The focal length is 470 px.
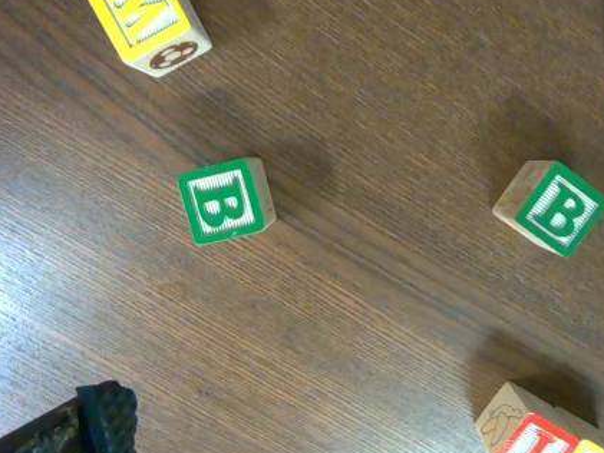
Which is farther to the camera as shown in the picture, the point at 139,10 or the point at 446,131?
the point at 446,131

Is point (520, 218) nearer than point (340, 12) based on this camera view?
Yes

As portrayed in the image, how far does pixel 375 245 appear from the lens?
0.22m

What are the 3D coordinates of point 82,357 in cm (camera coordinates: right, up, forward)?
(-10.7, -6.5, 24.3)

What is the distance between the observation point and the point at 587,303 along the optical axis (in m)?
0.21

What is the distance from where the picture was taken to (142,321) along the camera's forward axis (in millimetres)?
237

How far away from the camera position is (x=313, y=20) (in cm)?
20.9

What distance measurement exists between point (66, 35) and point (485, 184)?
200 mm

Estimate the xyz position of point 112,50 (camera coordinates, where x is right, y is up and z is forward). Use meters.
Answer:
(-0.083, 0.078, 0.221)

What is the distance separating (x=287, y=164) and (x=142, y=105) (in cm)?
7.0

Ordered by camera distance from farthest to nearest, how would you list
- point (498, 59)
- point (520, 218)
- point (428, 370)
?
point (428, 370), point (498, 59), point (520, 218)

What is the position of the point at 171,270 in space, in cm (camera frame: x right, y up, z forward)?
(-6.1, -2.1, 23.2)

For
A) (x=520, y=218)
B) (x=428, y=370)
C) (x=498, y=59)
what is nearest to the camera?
(x=520, y=218)

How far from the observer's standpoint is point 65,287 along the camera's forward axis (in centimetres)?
23.8

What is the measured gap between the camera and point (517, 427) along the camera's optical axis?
19.4 cm

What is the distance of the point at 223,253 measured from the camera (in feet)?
0.75

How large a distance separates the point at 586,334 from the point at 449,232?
3.46 inches

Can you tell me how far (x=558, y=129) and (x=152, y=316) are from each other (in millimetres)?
212

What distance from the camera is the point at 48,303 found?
240 millimetres

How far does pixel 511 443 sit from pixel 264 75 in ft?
0.65

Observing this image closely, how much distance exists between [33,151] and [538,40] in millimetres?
235

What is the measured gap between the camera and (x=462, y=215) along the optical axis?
213mm
